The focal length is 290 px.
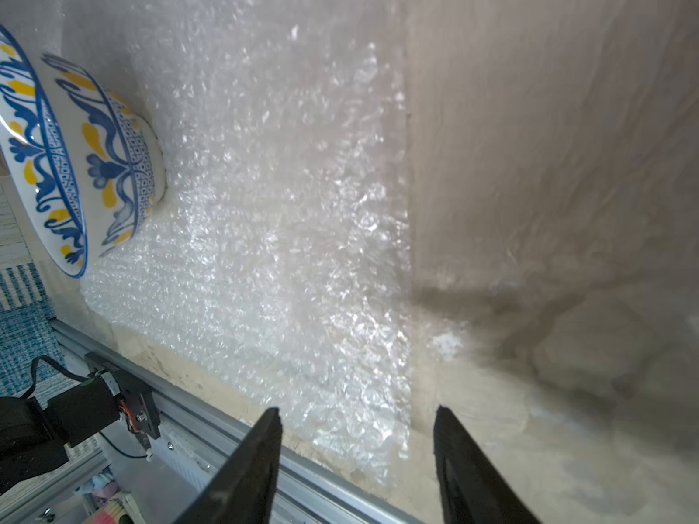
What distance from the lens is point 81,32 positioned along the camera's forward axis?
0.20 metres

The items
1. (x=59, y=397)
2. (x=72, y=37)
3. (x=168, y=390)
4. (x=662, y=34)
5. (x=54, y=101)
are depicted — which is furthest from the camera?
(x=59, y=397)

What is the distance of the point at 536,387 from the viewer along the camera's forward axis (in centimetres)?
10.2

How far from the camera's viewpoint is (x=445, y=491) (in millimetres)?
86

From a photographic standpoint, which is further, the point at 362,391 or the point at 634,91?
the point at 362,391

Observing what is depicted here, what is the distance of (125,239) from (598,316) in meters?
0.23

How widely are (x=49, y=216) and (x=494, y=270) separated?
0.905 feet

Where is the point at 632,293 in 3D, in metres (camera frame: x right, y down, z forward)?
(0.079, 0.008, 0.080)

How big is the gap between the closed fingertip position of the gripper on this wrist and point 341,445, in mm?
92

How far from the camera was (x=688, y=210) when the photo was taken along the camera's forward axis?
7.0 centimetres

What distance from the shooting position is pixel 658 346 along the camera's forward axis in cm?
8.0

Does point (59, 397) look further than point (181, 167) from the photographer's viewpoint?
Yes

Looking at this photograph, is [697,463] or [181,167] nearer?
[697,463]

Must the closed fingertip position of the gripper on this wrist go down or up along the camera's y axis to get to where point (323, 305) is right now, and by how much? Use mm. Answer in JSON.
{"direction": "up", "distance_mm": 30}

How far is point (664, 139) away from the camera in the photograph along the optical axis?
68 millimetres

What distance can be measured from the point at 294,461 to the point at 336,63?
0.23m

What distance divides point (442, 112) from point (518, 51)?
24 millimetres

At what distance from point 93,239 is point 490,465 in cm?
19.6

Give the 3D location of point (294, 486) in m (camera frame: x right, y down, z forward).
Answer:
(-0.040, 0.156, 0.220)

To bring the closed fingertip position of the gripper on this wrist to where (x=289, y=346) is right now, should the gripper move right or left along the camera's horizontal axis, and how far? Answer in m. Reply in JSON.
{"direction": "left", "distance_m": 0.038}

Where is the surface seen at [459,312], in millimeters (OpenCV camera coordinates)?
(42, 18, 110)

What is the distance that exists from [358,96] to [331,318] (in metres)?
0.09

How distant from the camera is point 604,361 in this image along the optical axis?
88 mm

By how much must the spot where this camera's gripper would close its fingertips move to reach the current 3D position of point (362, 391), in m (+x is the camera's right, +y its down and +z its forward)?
(0.004, 0.011, 0.054)

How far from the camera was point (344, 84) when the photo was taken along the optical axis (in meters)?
0.11

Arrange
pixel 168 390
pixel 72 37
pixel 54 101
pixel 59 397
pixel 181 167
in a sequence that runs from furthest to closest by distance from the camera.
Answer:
pixel 59 397
pixel 168 390
pixel 72 37
pixel 181 167
pixel 54 101

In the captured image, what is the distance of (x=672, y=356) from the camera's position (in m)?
0.08
